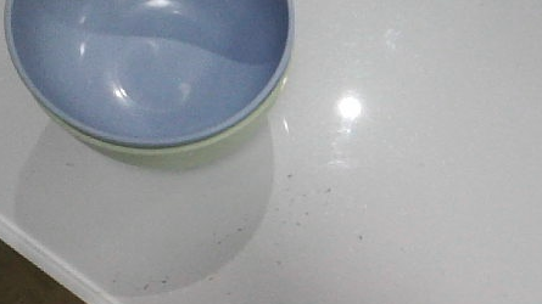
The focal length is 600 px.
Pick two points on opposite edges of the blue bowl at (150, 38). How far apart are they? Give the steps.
Real span ~ 13.2 cm
Opposite edges: (6, 40), (291, 40)
Span in pixels = 291 - 6 = 285 px
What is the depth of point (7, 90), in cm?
35.5
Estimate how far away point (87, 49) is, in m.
0.329
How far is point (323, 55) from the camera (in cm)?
37.4
